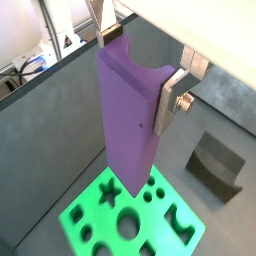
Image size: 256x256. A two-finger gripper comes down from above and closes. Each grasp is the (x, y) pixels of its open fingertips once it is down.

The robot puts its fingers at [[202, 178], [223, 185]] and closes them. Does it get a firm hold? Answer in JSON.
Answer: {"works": false, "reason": "slips"}

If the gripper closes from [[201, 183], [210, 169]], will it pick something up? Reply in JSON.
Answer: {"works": true}

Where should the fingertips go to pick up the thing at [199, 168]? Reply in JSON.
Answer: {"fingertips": [[208, 191], [217, 172]]}

